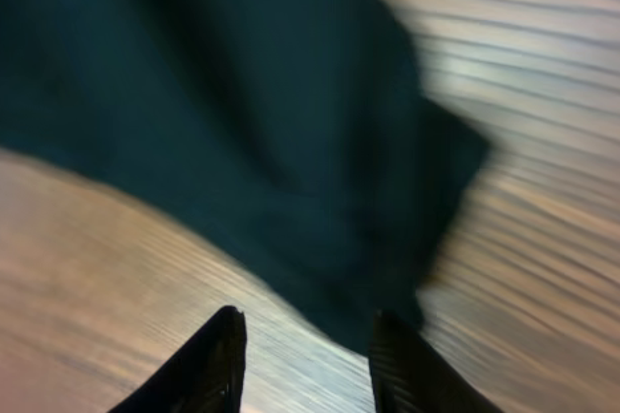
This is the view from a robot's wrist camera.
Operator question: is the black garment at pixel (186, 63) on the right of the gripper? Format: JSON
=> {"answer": false}
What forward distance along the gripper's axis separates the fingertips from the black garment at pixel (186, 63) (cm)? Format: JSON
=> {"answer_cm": 15.7}
